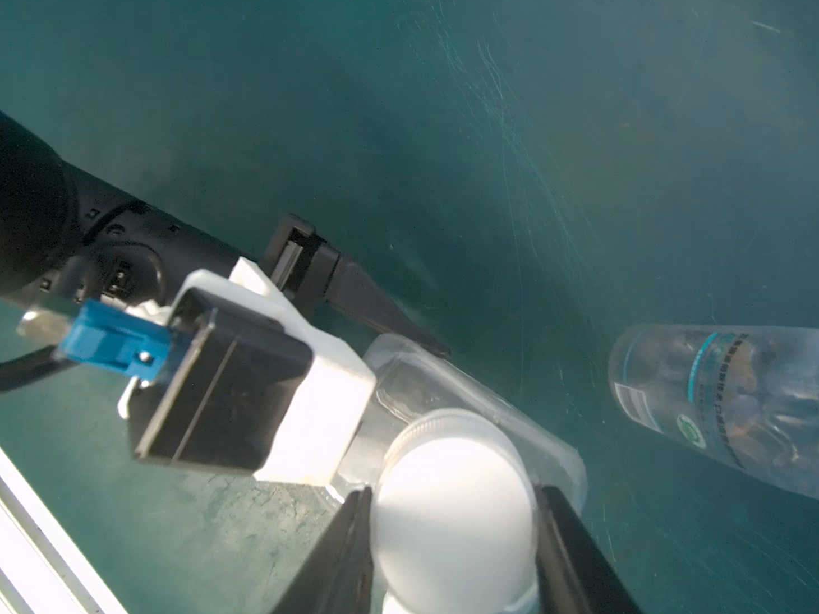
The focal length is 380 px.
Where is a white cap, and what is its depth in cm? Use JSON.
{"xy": [452, 503], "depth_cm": 8.5}
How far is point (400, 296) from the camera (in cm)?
26.4
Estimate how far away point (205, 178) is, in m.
0.26
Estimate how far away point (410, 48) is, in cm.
27.8
